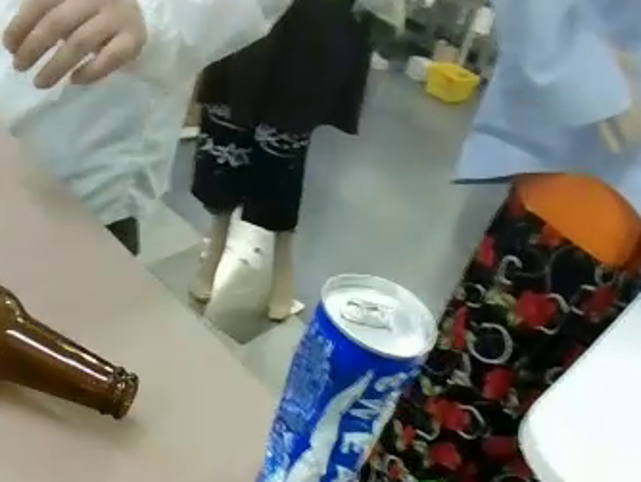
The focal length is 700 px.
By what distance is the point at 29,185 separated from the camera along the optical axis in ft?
1.71

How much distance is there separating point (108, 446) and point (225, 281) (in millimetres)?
1646

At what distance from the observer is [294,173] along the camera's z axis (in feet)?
5.84

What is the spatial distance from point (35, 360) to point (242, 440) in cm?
12.4

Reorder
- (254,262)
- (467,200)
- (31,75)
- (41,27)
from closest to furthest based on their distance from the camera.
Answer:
1. (41,27)
2. (31,75)
3. (254,262)
4. (467,200)

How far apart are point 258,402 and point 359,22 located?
1.25 m

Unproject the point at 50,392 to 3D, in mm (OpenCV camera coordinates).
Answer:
(-138, 78, 331)

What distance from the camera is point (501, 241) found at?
823 mm

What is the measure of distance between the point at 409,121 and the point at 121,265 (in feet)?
11.13

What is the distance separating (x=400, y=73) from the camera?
14.673 feet

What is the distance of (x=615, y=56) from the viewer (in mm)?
603

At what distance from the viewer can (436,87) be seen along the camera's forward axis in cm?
421.1

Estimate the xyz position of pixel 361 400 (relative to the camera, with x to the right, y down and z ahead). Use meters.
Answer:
(0.019, 0.068, 0.291)

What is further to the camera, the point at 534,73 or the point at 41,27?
the point at 534,73

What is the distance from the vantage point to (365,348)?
0.27m

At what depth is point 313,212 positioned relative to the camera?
2.52m

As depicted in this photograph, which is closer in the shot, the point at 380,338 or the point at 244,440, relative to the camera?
the point at 380,338

